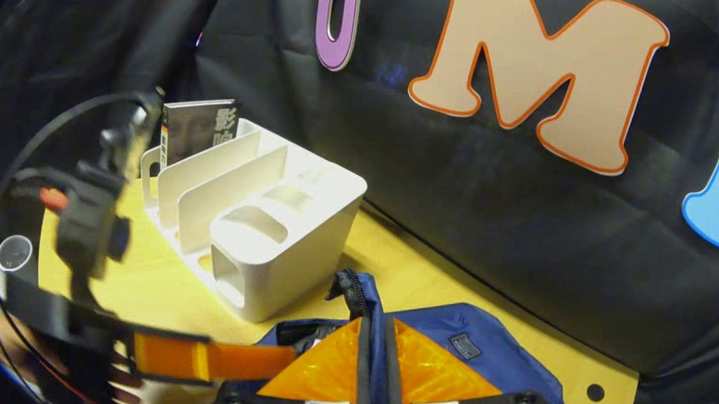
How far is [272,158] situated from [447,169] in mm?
298

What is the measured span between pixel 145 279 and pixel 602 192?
0.67m

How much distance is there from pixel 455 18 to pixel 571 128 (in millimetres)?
245

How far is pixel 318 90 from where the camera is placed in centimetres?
64.2

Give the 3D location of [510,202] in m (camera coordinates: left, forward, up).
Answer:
(-0.235, 0.418, -0.003)

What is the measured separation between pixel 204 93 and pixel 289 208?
807 millimetres

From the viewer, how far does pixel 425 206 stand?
1.809 ft

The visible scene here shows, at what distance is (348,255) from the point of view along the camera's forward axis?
1.799 ft

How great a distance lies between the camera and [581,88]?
0.885 ft

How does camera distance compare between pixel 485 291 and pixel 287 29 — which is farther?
pixel 287 29

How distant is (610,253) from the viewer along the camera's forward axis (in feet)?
1.03

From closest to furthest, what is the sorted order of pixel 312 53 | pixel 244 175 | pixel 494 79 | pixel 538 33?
pixel 538 33
pixel 494 79
pixel 244 175
pixel 312 53

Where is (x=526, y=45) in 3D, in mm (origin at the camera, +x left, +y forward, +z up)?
(-218, 294, 236)

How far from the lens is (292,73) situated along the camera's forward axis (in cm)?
71.0

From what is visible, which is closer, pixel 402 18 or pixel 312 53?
pixel 402 18

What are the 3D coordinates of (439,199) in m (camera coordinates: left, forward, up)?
(-0.144, 0.518, 0.005)

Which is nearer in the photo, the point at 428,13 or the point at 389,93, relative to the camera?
the point at 428,13

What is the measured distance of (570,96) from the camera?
28.6 cm

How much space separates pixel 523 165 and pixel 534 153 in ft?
0.10

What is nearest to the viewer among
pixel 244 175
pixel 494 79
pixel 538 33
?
pixel 538 33

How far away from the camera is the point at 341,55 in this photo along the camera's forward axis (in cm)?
52.4

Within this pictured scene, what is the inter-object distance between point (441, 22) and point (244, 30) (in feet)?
2.23

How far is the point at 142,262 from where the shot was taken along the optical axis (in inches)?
14.26
